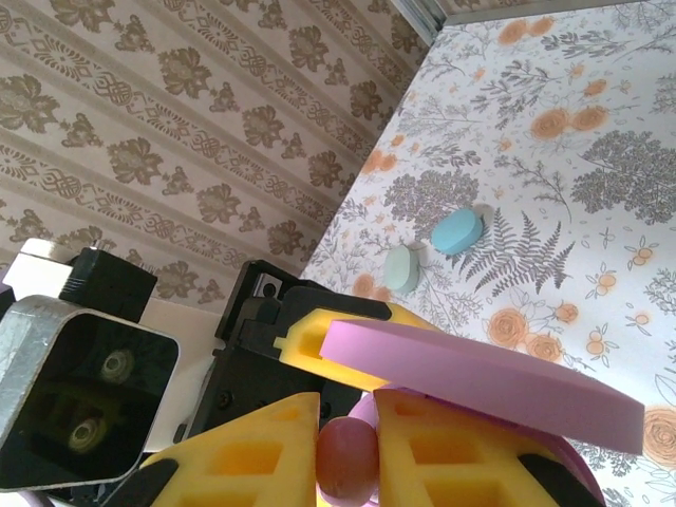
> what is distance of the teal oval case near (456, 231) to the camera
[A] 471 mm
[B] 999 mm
A
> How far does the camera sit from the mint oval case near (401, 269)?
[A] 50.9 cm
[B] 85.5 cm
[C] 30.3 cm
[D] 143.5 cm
A
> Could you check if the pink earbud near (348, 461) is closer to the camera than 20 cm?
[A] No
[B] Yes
B
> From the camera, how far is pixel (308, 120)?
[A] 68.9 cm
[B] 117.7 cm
A
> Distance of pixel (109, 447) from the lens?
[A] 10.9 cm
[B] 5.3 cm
A
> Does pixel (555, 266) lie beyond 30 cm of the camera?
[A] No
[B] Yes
B
